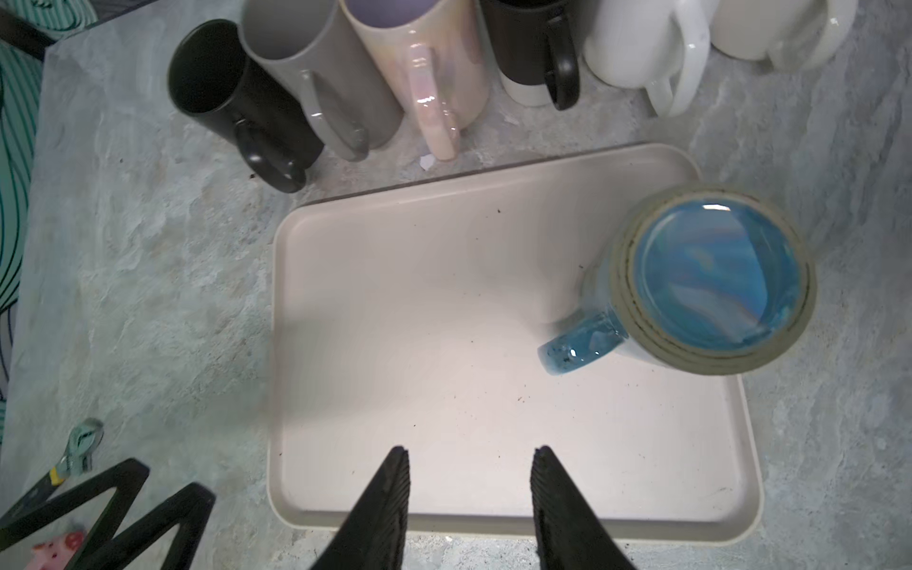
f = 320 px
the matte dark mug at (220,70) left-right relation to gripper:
left
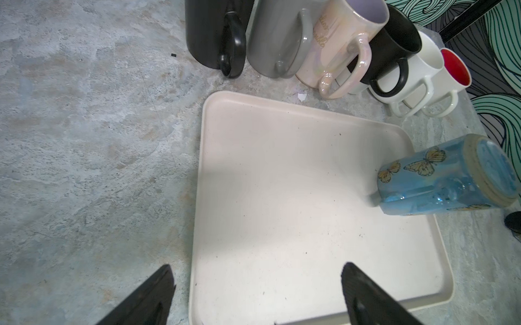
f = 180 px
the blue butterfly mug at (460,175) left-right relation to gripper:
right
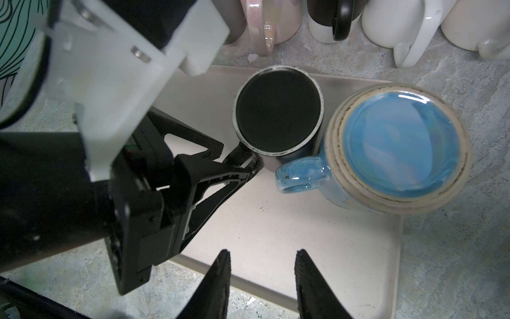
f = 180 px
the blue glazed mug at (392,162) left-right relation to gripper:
right
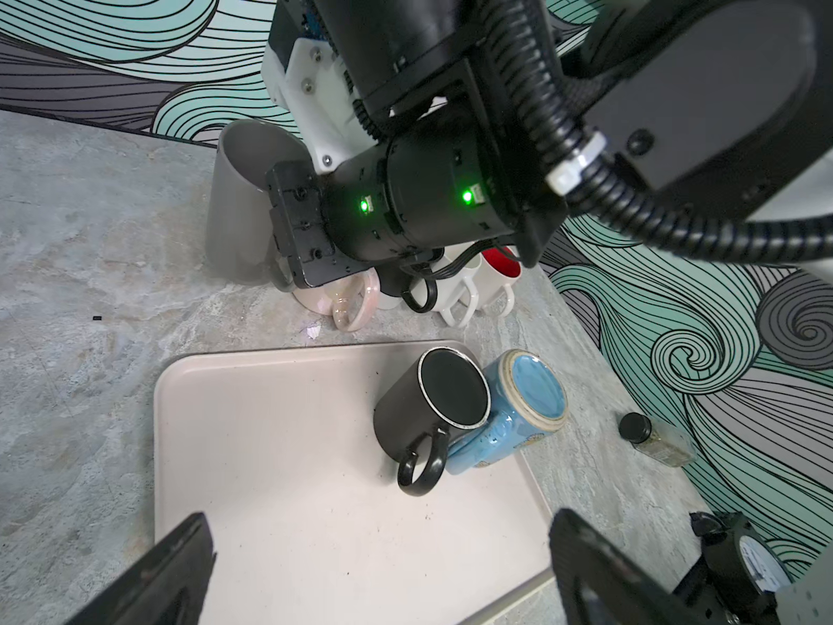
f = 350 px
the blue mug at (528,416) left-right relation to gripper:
right
